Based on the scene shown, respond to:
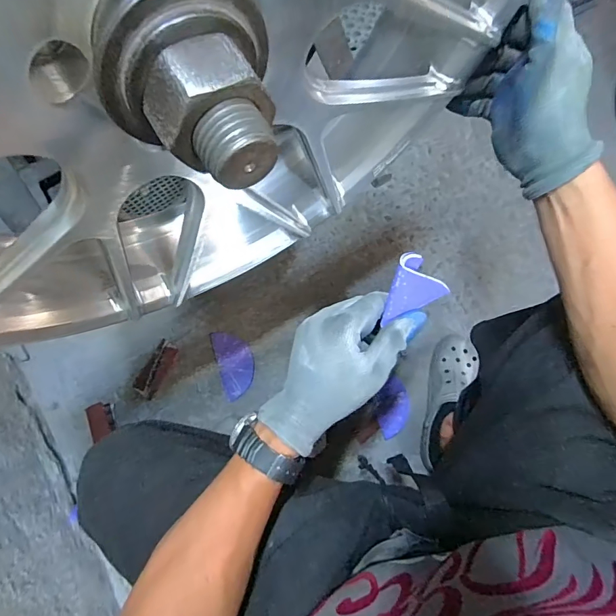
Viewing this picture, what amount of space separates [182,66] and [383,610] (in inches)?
17.15

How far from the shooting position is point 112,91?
19.1 centimetres

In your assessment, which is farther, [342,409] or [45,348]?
[45,348]

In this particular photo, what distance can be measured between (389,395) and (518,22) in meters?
0.63

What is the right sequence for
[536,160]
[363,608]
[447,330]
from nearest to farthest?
[536,160] → [363,608] → [447,330]

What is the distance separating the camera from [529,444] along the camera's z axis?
422mm

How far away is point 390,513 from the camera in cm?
45.5

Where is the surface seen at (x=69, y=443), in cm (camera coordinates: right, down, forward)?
(-47.3, 26.9, 79.6)

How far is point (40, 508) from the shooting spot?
2.181 feet

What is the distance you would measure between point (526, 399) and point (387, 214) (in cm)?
59.2

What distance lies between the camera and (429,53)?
36.3 centimetres

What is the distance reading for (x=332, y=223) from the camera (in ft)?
3.01

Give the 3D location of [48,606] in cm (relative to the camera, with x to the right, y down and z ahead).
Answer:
(-37.5, 43.2, 57.9)

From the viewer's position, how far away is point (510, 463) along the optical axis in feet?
1.41

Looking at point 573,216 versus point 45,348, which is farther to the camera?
point 45,348

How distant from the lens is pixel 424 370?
2.675 feet

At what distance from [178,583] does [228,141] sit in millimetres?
331

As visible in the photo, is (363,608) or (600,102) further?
(600,102)

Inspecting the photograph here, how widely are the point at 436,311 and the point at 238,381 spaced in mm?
444

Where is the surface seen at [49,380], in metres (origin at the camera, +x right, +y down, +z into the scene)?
(-0.534, 0.149, 0.830)

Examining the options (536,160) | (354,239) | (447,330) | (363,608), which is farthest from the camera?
(354,239)

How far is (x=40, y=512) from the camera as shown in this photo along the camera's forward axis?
0.66 m

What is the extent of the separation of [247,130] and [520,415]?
1.329ft
